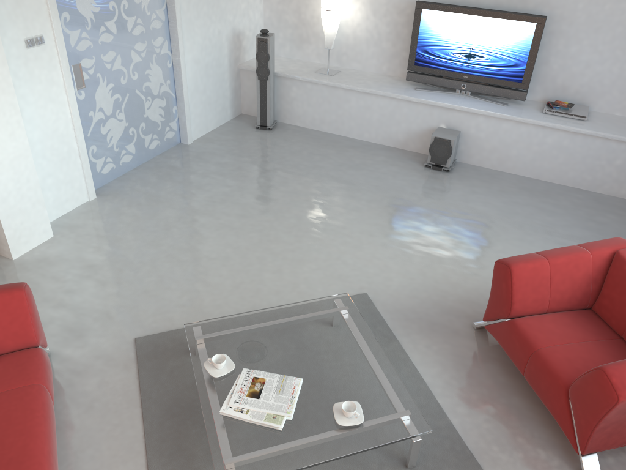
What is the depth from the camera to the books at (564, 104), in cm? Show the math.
Opposite edges: (552, 102), (573, 106)
Actual size parallel to the image plane ≈ 22.4 cm
Size in the image = √((573 − 552)² + (106 − 102)²) = 21 px
Focal length ≈ 540 px
Distance = focal length × actual size ÷ size in the image = 540 × 22.4 ÷ 21 = 576.0 cm
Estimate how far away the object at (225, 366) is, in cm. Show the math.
Opposite edges: (208, 372), (230, 358)
Actual size parallel to the image plane ≈ 14.9 cm
Size in the image = √((230 − 208)² + (372 − 358)²) = 26 px
Distance = focal length × actual size ÷ size in the image = 540 × 14.9 ÷ 26 = 309.5 cm
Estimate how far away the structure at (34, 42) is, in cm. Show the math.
Opposite edges: (24, 43), (44, 39)
Actual size parallel to the image plane ≈ 15.3 cm
Size in the image = √((44 − 24)² + (43 − 39)²) = 20 px
Distance = focal length × actual size ÷ size in the image = 540 × 15.3 ÷ 20 = 413.1 cm
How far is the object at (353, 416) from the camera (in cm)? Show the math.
Opposite edges: (333, 413), (363, 414)
Actual size parallel to the image plane ≈ 15.5 cm
Size in the image = √((363 − 333)² + (414 − 413)²) = 30 px
Distance = focal length × actual size ÷ size in the image = 540 × 15.5 ÷ 30 = 279.0 cm
